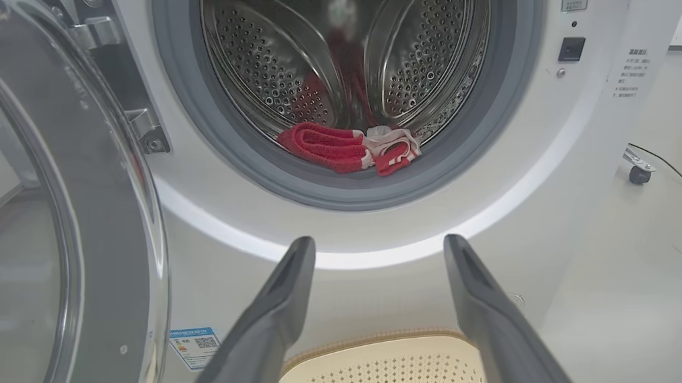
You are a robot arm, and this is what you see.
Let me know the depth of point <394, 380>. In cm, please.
39.5 centimeters or so.

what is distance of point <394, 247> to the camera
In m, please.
Depth: 0.359 meters.

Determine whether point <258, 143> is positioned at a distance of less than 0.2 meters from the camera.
Nope.

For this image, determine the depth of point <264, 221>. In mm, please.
Its depth is about 329 millimeters.

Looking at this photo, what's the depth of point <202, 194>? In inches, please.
Somewhere near 12.1 inches.

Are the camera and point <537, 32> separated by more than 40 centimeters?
Nope.

